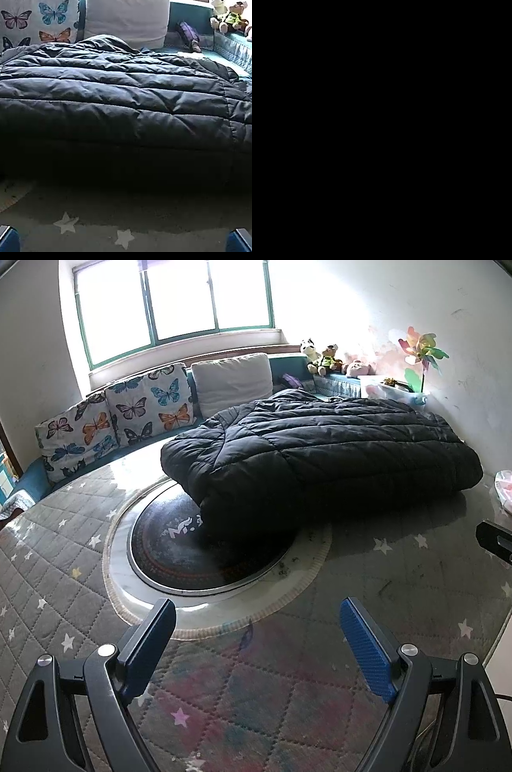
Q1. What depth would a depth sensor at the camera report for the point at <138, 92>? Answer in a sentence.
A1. The point at <138, 92> appears at a camera distance of 26.8 cm.

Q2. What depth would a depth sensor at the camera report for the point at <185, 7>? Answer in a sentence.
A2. The point at <185, 7> appears at a camera distance of 169.7 cm.

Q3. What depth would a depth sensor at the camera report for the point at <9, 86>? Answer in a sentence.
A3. The point at <9, 86> appears at a camera distance of 24.2 cm.

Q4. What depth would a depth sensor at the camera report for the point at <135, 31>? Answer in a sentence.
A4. The point at <135, 31> appears at a camera distance of 156.9 cm.

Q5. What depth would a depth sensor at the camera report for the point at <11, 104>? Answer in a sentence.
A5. The point at <11, 104> appears at a camera distance of 22.4 cm.

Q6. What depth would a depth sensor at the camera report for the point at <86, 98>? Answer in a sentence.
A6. The point at <86, 98> appears at a camera distance of 24.5 cm.

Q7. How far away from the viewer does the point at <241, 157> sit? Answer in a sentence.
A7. In this image, the depth of the point at <241, 157> is roughly 23.5 cm.

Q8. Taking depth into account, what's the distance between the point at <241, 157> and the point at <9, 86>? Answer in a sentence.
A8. The point at <241, 157> and the point at <9, 86> sit about 23.7 cm from each other.

